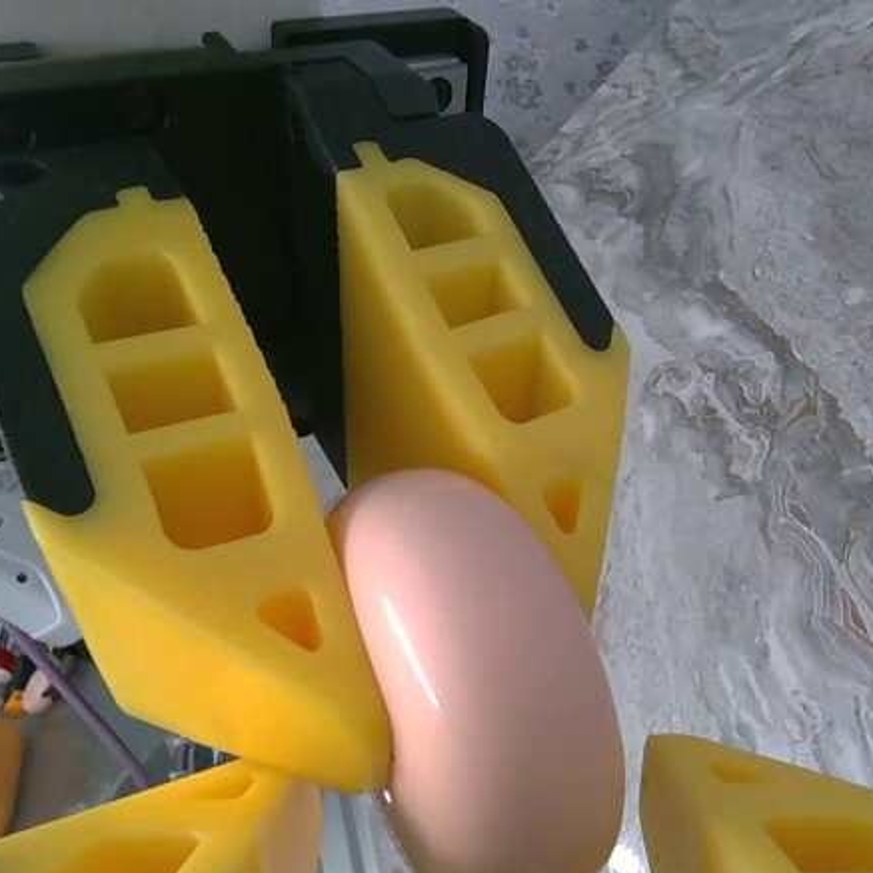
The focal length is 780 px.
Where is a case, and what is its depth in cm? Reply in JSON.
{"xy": [488, 700], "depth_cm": 6.5}
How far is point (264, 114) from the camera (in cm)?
10.5
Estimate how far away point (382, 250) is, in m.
0.09
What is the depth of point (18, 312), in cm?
7.6
